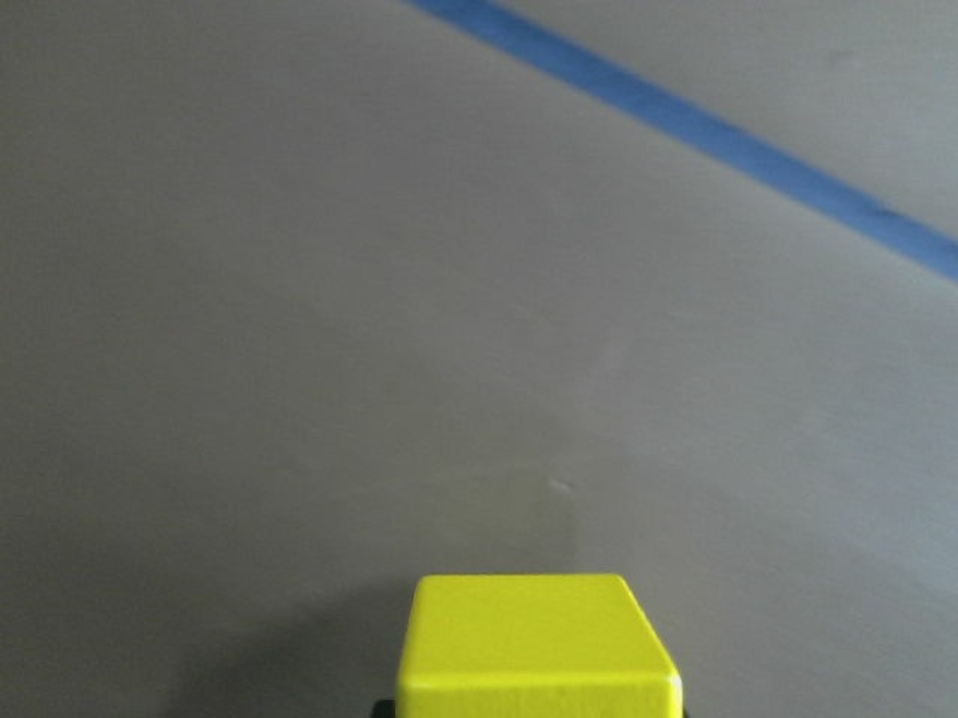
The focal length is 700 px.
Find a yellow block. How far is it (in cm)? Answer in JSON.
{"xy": [500, 646], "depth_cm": 12.0}
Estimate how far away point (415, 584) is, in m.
0.177
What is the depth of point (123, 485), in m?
0.170
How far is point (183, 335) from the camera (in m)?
0.170
